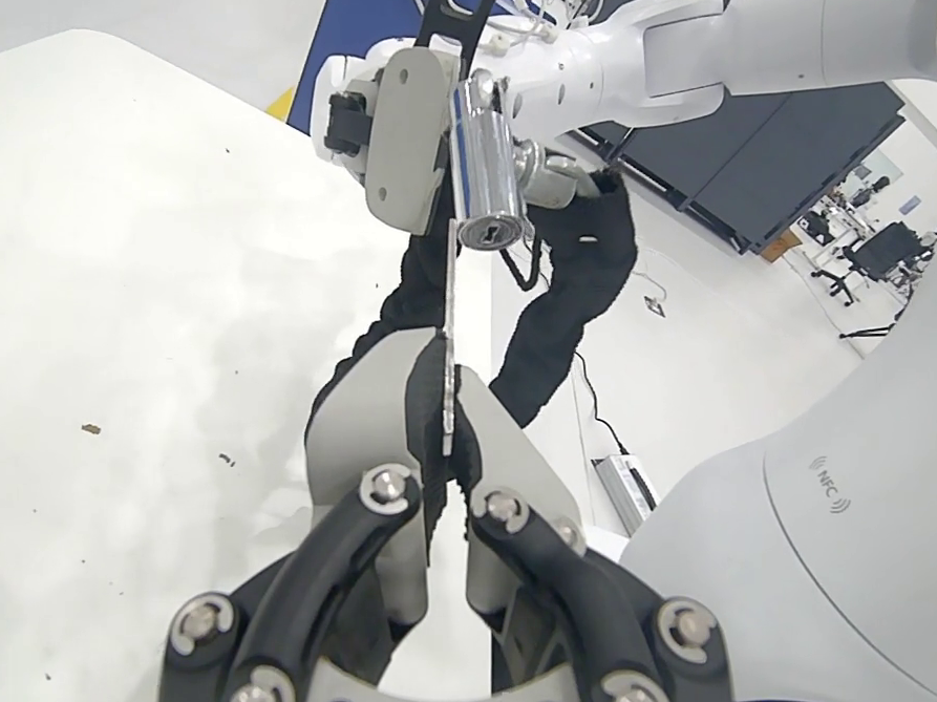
Sanity check: how long is the lock seen at x=484, y=158 really? No need to be exact. Don't use digits. fifty-three millimetres
At what distance from the camera does the lock seen at x=484, y=158 appear? No need to be exact. Don't use digits. one hundred thirty-four millimetres
Give your best guess for how wide the lock seen at x=484, y=158 is. No need to be exact. Don't use digits. seventeen millimetres
